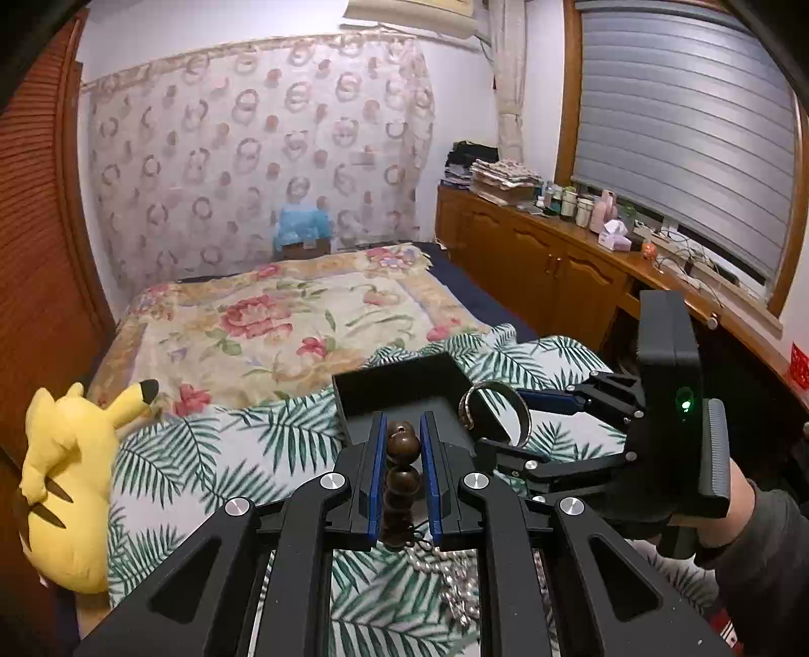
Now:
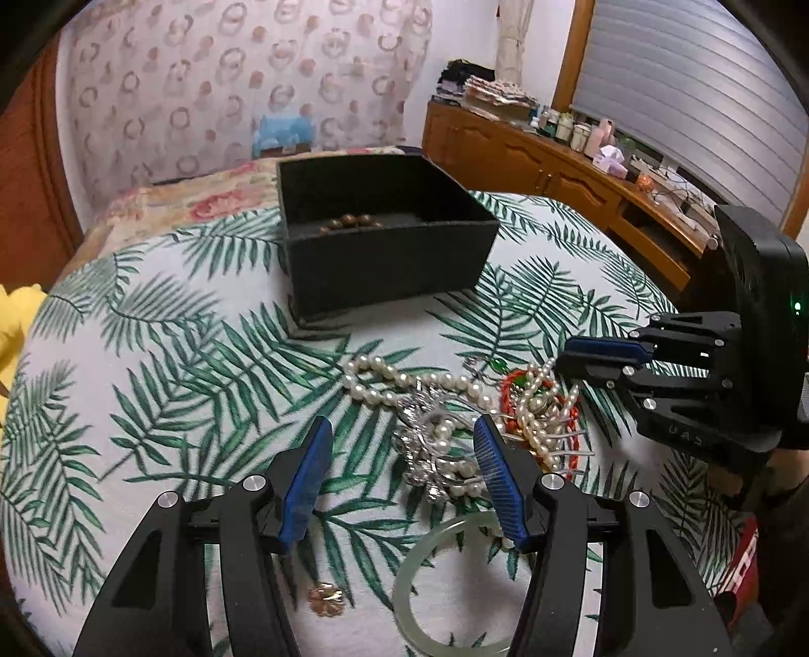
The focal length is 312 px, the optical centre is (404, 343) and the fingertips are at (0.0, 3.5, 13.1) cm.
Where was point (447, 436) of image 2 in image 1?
[471, 589]
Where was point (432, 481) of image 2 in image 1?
[462, 614]
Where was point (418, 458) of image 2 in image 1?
[455, 603]
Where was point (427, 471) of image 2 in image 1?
[460, 610]
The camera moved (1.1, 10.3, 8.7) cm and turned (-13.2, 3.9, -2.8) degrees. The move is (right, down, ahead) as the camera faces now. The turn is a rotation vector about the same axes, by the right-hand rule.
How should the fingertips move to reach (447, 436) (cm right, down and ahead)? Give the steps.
Match in image 1: (471, 589)
Lens distortion: too large to triangulate
Depth by eye ≈ 13.1 cm
Right of the camera ≈ 1.9 cm
Down from the camera ≈ 4.1 cm
Offset = (right, down, depth) - fingertips = (1.9, 4.1, 13.1) - (0.0, 3.5, 13.1) = (1.9, 0.6, 0.0) cm
Would the fingertips close on that exact spot? yes
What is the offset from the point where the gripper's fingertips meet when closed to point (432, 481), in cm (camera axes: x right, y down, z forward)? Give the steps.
Match in image 1: (462, 614)
Lens distortion: too large to triangulate
Depth by eye ≈ 11.5 cm
Right of the camera ≈ 1.1 cm
Down from the camera ≈ 5.5 cm
Offset = (right, down, depth) - fingertips = (1.1, 5.5, 11.5) - (0.0, 3.5, 13.1) = (1.1, 2.0, -1.6) cm
Would the fingertips close on that exact spot? maybe
